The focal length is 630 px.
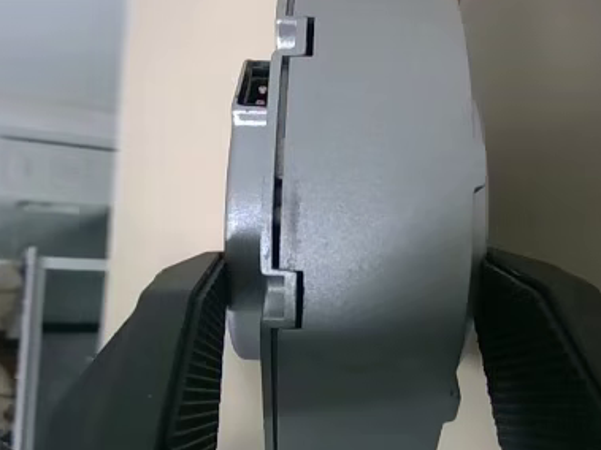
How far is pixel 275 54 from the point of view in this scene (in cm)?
9.3

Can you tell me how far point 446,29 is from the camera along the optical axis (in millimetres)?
95

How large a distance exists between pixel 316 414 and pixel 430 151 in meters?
0.043

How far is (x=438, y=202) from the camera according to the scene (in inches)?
3.31

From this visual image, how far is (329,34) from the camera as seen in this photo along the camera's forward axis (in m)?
0.095

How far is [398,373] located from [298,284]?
1.9 centimetres

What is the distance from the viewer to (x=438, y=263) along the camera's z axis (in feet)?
0.275

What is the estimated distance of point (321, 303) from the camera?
0.086 m

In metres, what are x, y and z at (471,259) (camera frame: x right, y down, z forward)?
(0.023, 0.004, 0.084)

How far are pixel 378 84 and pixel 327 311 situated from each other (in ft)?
0.109

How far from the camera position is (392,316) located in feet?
0.280

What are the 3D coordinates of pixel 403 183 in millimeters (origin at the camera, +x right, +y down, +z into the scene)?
(14, -6, 85)

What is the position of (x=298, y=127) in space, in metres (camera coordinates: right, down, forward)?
(0.000, -0.014, 0.089)

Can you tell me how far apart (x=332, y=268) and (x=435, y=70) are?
33 mm

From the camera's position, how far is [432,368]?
3.48 inches

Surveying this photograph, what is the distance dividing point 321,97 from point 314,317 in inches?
1.24

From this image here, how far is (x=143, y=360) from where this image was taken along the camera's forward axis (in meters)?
0.068
